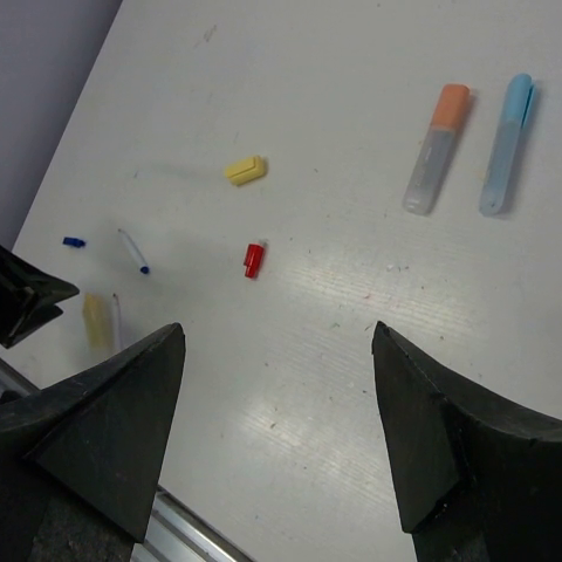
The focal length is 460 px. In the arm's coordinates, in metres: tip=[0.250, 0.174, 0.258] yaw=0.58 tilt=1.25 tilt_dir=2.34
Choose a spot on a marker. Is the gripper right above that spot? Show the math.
Marker: pixel (521, 90)
Where the gripper would land: (451, 393)
Error right in the picture: about 0.085 m
Error up in the picture: about 0.232 m
Picture right, in the arm's axes = (cos(yaw), sin(yaw)) = (cos(0.58), sin(0.58)) = (0.836, 0.548)
Picture up, in the arm's axes = (-sin(yaw), cos(yaw)) = (-0.548, 0.836)
Move = error right * picture right + error up * picture up = 0.085 * (0.836, 0.548) + 0.232 * (-0.548, 0.836) = (-0.056, 0.241) m
New position = tip + move = (0.250, 0.174) + (-0.056, 0.241) = (0.194, 0.415) m
Length of the move = sqrt((-0.056)^2 + 0.241^2) = 0.247 m
Lined up (within 0.02 m)? 0.247 >= 0.02, so no
